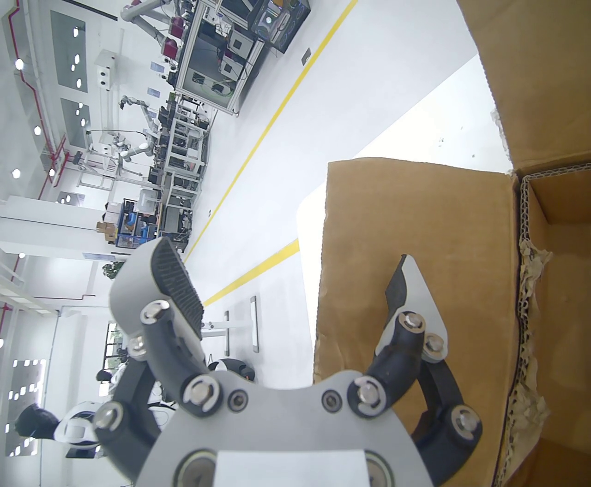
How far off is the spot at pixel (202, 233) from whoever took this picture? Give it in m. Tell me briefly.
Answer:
The depth of the spot at pixel (202, 233) is 3.95 metres.
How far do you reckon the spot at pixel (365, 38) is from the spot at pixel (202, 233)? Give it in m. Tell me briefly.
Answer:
Between the spot at pixel (365, 38) and the spot at pixel (202, 233), the distance is 3.50 metres.
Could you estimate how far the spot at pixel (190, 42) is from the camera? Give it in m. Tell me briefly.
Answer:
The camera sees the spot at pixel (190, 42) at a depth of 2.43 metres.
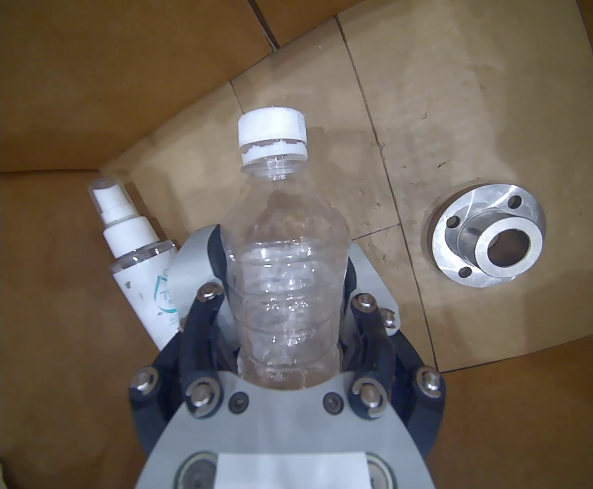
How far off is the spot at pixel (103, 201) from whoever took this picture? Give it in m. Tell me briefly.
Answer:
The depth of the spot at pixel (103, 201) is 0.13 metres.
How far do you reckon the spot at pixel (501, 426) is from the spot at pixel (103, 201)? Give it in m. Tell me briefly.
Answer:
Between the spot at pixel (501, 426) and the spot at pixel (103, 201), the distance is 0.26 metres.
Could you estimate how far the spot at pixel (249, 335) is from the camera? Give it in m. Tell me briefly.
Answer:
The camera sees the spot at pixel (249, 335) at a depth of 0.09 metres.
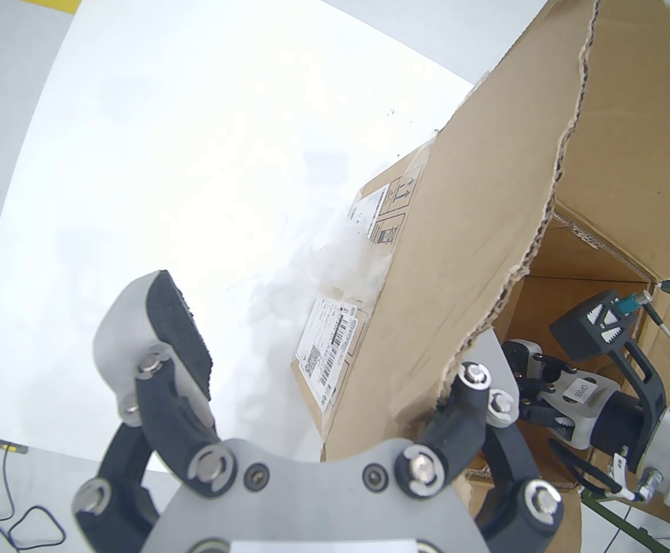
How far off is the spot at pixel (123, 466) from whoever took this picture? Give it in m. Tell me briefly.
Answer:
The depth of the spot at pixel (123, 466) is 0.07 metres.
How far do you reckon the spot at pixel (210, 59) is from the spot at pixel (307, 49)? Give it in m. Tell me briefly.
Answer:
Between the spot at pixel (210, 59) and the spot at pixel (307, 49), the distance is 0.11 metres.
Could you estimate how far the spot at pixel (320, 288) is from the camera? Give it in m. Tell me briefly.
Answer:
The camera sees the spot at pixel (320, 288) at a depth of 0.33 metres.
